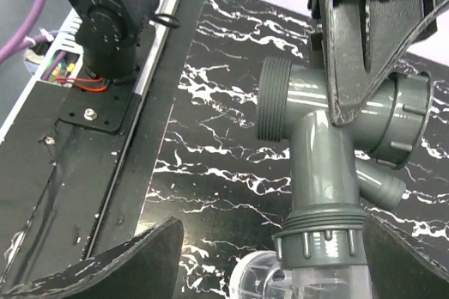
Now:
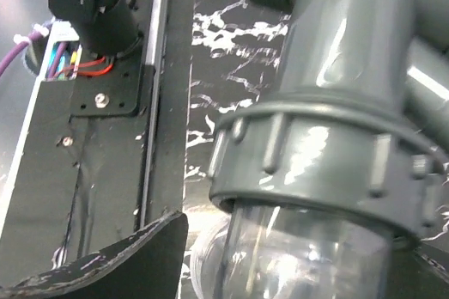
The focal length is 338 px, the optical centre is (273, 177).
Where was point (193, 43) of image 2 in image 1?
[179, 87]
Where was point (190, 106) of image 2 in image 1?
[164, 138]
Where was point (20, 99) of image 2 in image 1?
[11, 90]
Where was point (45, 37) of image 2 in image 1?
[49, 42]
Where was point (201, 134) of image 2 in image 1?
[167, 164]
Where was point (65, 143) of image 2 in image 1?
[47, 142]
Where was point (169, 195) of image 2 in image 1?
[128, 208]
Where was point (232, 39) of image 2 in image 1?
[211, 94]
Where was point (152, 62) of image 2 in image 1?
[140, 92]
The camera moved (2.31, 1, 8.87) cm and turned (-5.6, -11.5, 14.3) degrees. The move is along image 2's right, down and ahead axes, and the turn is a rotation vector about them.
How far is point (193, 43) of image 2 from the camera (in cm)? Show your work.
Match in image 1: (179, 87)
Lens distortion: small
Without the rotation = (179, 87) rotated by (5.6, 11.5, -14.3) degrees = (224, 73)
Parallax in x = 224 - 193 = 31 px
Pixels from centre = 224 - 273 = -49 px
Depth = (focal length · move right - pixels from centre · move ahead) / parallax = (338 · 2.31 - (-49) · 8.87) / 31 = (780.78 - (-434.63)) / 31 = 1215.41 / 31 = 39.2 cm
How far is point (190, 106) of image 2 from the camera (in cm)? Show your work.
Match in image 1: (164, 138)
Lens distortion: small
Without the rotation = (164, 138) rotated by (5.6, 11.5, -14.3) degrees = (224, 126)
Parallax in x = 224 - 190 = 34 px
Pixels from centre = 224 - 273 = -49 px
Depth = (focal length · move right - pixels from centre · move ahead) / parallax = (338 · 2.31 - (-49) · 8.87) / 34 = (780.78 - (-434.63)) / 34 = 1215.41 / 34 = 35.7 cm
